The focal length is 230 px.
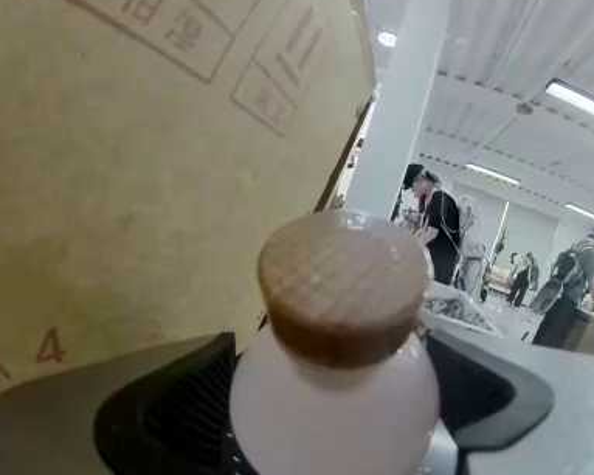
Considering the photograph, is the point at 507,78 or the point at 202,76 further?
the point at 507,78

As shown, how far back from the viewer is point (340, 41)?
118 millimetres

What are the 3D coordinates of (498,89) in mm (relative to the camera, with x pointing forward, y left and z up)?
(1838, -2355, 1777)

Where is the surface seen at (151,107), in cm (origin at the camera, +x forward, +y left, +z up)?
(5.9, 4.4, 3.7)

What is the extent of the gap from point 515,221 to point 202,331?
576.6 centimetres

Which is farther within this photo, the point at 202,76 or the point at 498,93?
the point at 498,93

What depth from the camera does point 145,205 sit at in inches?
2.94

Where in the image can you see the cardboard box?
[72,109]

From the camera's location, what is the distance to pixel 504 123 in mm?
2379

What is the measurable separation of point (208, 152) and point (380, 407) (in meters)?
0.11

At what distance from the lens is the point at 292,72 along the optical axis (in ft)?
0.33

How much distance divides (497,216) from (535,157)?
1496mm

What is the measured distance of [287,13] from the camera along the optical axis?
0.248 feet

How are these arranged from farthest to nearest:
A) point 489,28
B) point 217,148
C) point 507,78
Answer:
1. point 507,78
2. point 489,28
3. point 217,148

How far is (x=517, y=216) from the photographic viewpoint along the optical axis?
11.792 feet

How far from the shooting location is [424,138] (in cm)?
409.6

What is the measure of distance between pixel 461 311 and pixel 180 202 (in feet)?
3.48

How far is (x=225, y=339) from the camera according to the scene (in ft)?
0.34
